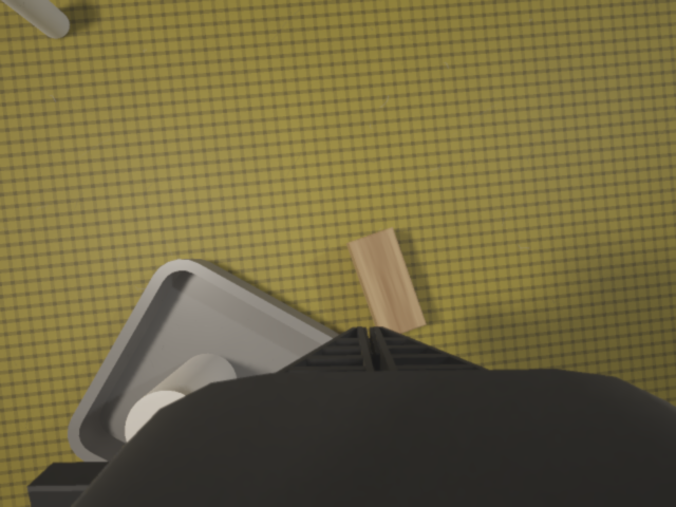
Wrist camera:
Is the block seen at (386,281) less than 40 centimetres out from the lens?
Yes.
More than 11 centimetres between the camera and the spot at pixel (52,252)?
Yes.
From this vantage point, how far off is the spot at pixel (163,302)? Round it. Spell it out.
Twenty-five centimetres.
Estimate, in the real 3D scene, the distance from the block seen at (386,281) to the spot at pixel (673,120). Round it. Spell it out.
Twenty-seven centimetres.
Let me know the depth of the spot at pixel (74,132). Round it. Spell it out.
Twenty-five centimetres.
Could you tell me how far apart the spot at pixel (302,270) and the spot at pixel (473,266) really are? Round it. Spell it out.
Fourteen centimetres.
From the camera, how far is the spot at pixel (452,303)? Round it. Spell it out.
Twenty-six centimetres.
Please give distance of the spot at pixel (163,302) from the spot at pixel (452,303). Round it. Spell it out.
Twenty-two centimetres.
